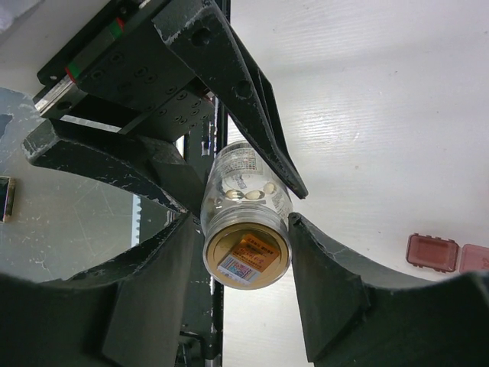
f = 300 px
Project the fingertip-to-red box near x=432, y=252 vector onto the approach axis: how long is it?
(a) 1.4 in
(b) 0.9 in
(c) 2.2 in
Answer:
a
How far is it from the fingertips to the vial?
Answer:
0.7 in
Where is the red box near x=432, y=252 left-right relative to the gripper fingers, and how far?
(a) 6.6 in left
(b) 6.6 in right
Answer:
b
